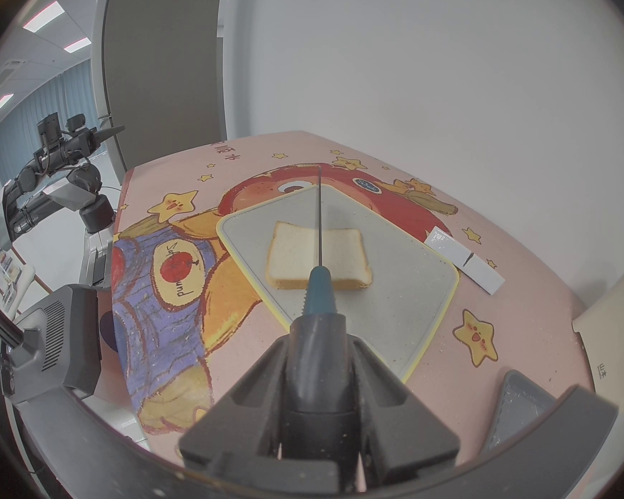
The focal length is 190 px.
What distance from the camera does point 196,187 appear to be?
0.941 ft

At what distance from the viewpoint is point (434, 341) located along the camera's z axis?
0.139 m

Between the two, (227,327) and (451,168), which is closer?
(227,327)

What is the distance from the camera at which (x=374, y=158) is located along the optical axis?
0.464m

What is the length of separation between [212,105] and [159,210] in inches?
28.56

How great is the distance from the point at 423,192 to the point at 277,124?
26.65 inches

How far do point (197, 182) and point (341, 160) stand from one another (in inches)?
12.66

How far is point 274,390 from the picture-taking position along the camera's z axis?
0.177 feet

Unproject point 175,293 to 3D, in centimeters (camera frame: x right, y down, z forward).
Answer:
(-13.1, 4.3, 15.3)

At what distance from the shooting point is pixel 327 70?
0.423m

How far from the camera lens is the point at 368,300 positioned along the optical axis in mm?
164

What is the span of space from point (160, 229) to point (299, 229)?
7.57 inches

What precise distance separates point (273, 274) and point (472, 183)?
44.4 cm

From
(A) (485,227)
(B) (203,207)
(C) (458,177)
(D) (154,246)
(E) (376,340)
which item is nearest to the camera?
(E) (376,340)

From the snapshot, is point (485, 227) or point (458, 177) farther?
point (458, 177)

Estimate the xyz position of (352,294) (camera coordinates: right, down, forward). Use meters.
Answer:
(0.037, 0.042, 0.168)

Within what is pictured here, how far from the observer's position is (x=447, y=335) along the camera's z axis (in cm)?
14.2

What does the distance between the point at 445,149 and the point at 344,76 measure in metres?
0.350

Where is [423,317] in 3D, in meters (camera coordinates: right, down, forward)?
(0.105, 0.065, 0.153)

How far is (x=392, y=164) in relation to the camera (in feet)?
1.442

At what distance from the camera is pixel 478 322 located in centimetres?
15.0

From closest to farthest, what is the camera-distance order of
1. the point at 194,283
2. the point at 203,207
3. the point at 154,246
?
the point at 194,283
the point at 154,246
the point at 203,207

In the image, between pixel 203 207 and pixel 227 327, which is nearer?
pixel 227 327
